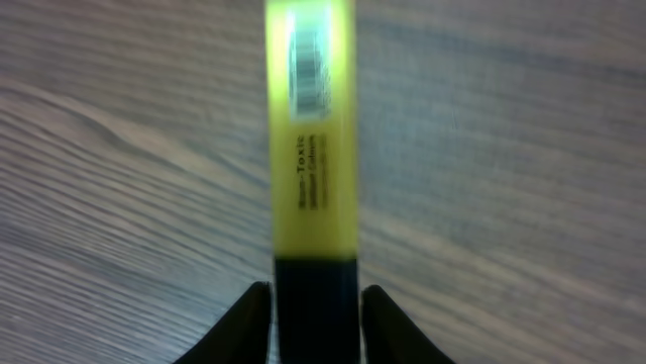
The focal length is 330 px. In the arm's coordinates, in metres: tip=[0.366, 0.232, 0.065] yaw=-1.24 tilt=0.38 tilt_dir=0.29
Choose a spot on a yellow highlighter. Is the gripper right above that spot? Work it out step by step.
Yellow highlighter: at (310, 24)
Going straight down, the gripper lands at: (319, 301)
Error right in the picture ≈ -0.003 m
Error up in the picture ≈ 0.070 m
Picture right, in the arm's axes = (cos(yaw), sin(yaw)) = (cos(-1.24), sin(-1.24)) = (0.325, -0.946)
Picture up, in the arm's axes = (-sin(yaw), cos(yaw)) = (0.946, 0.325)
Move = error right · picture right + error up · picture up = -0.003 · (0.325, -0.946) + 0.070 · (0.946, 0.325) = (0.065, 0.026) m
New position = tip + move = (0.366, 0.232) + (0.065, 0.026) = (0.431, 0.258) m
Distance to move = √(0.065² + 0.026²) = 0.070 m
Lined up (within 0.02 m)? 0.070 ≥ 0.02, so no
